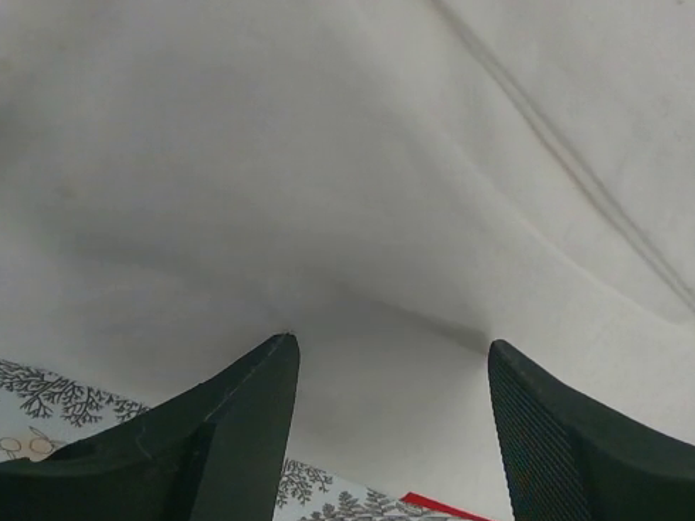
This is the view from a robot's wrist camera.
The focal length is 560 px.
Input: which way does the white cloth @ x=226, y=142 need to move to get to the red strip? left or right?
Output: right
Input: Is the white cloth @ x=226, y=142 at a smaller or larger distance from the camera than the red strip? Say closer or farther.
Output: closer
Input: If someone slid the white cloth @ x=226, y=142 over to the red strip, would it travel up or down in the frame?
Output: down
